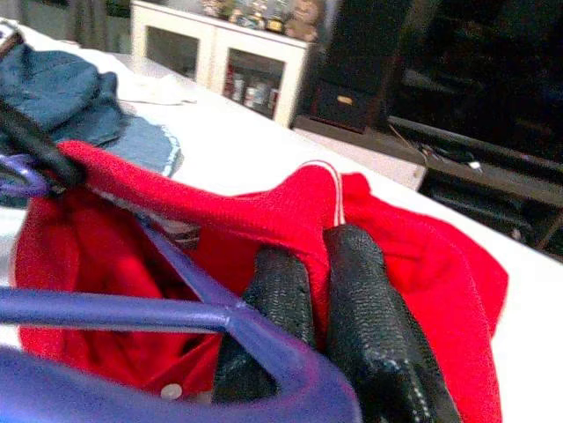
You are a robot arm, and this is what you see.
Q1. distance from point column 45, row 364 to point column 244, row 359? [mm] A rough figure will do. Number only.
A1. 33

Q2. Point column 138, row 411 or point column 462, row 236: which one is nearer the camera?
A2. point column 138, row 411

Q3. Point column 244, row 359: less than 46mm from camera?
A3. nope

Q4. distance from camera to point column 91, row 100? [mm] A rough figure will do. Number only.
A4. 638

